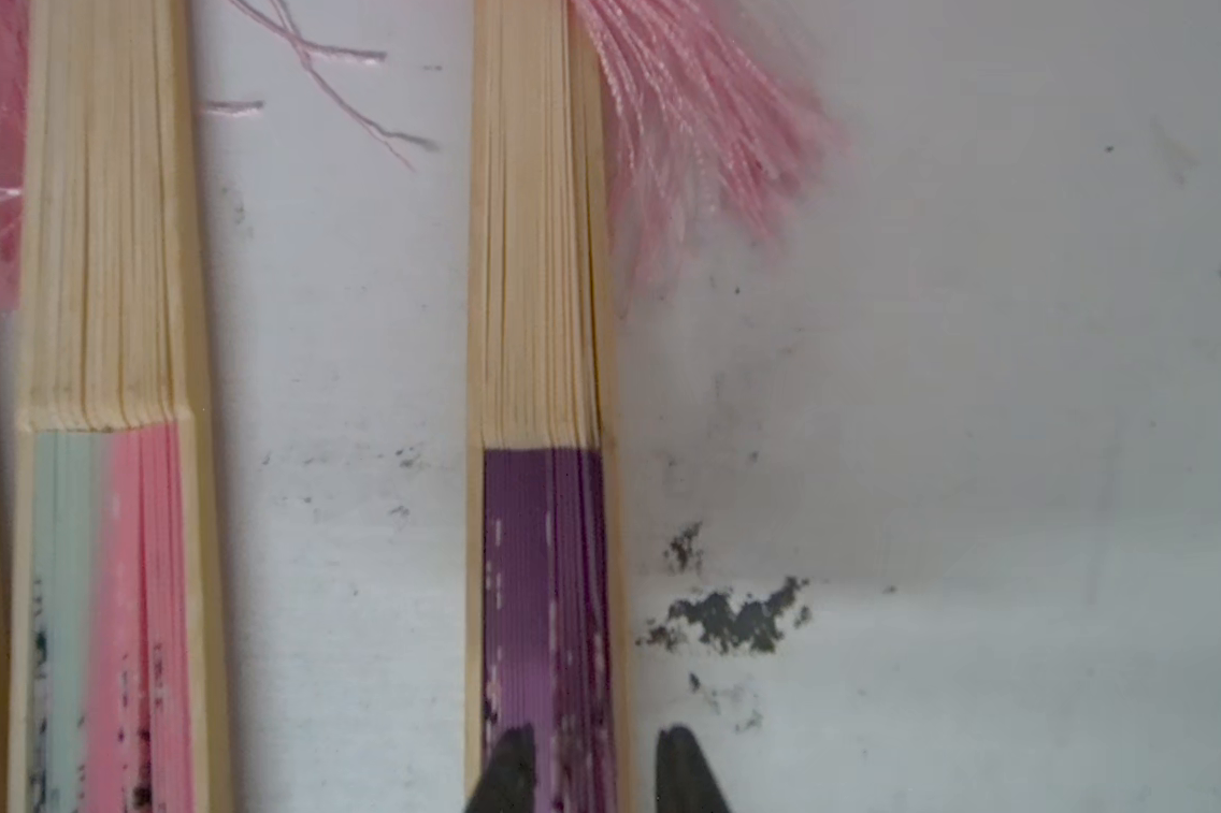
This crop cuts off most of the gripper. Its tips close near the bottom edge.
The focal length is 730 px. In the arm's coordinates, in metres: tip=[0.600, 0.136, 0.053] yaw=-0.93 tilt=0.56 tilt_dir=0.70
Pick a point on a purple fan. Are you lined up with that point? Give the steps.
Purple fan: at (547, 386)
Where the gripper would land: (602, 704)
Offset right in the image ≈ -0.010 m
Offset up in the image ≈ 0.049 m
Image right, in the arm's axes = (cos(yaw), sin(yaw)) = (cos(-0.93), sin(-0.93)) = (0.598, -0.802)
Image up, in the arm's axes = (-sin(yaw), cos(yaw)) = (0.802, 0.598)
Move = offset right × image right + offset up × image up = -0.010 × (0.598, -0.802) + 0.049 × (0.802, 0.598) = (0.033, 0.037) m
New position = tip + move = (0.600, 0.136) + (0.033, 0.037) = (0.633, 0.173) m
Length of the move = √(0.033² + 0.037²) = 0.050 m
Lined up (within 0.02 m)? 0.050 ≥ 0.02, so no
